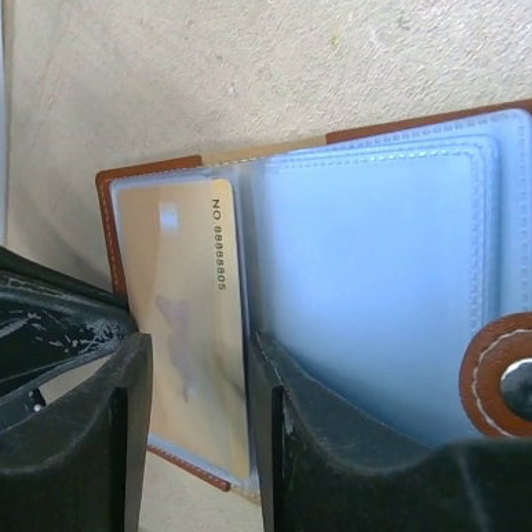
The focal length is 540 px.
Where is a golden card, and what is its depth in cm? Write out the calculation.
Pixel: (195, 306)
Edges: (174, 181), (196, 466)
Apparent size = √((196 − 174)² + (466 − 181)²) = 286 px
Actual size ≈ 9.2 cm
Distance from the camera = focal length × actual size ÷ apparent size = 540 × 9.2 ÷ 286 = 17.4 cm
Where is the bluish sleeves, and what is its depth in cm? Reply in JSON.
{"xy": [374, 280], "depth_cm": 11.3}
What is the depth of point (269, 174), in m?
0.13
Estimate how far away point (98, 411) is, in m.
0.09
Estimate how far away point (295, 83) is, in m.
0.13
